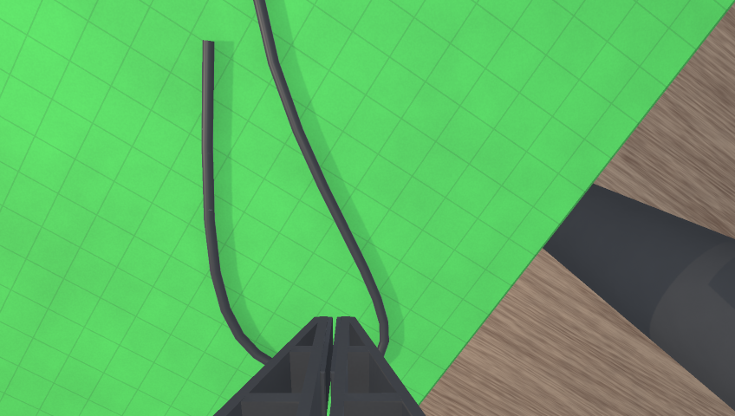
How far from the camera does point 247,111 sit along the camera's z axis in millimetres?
187

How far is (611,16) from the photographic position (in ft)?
0.593

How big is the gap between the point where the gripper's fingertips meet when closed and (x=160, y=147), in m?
0.110

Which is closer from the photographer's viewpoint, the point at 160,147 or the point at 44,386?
the point at 160,147

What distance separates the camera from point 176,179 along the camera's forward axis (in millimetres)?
194

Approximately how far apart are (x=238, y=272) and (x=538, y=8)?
17.1cm

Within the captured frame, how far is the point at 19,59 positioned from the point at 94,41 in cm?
3.2

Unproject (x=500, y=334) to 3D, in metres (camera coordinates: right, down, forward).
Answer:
(0.366, 0.349, 1.224)

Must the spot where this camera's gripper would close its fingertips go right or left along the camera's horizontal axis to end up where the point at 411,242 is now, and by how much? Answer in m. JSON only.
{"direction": "right", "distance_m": 0.031}

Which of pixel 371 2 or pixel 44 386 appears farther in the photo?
pixel 44 386

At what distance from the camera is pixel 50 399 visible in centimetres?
22.0

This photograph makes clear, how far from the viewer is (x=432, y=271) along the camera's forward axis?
0.681 feet

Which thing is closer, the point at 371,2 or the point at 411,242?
the point at 371,2

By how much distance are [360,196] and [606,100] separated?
0.369ft

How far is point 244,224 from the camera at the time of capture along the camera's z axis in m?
0.200

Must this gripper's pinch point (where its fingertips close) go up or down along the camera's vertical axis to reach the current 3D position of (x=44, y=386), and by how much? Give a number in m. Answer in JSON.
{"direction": "down", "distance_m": 0.043}

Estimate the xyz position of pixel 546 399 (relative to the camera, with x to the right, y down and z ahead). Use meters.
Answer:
(0.516, 0.553, 1.281)

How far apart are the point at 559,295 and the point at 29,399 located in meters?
1.201

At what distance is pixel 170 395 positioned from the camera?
0.221m

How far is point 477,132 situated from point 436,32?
4.4 centimetres

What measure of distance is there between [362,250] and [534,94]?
3.96 inches

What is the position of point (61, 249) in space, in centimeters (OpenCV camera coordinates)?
(-13.8, 1.9, 20.0)

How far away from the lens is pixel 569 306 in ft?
3.958

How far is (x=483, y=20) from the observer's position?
0.591ft

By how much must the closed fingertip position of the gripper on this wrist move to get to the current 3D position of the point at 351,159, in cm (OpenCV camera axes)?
(0.4, -6.5, 4.0)
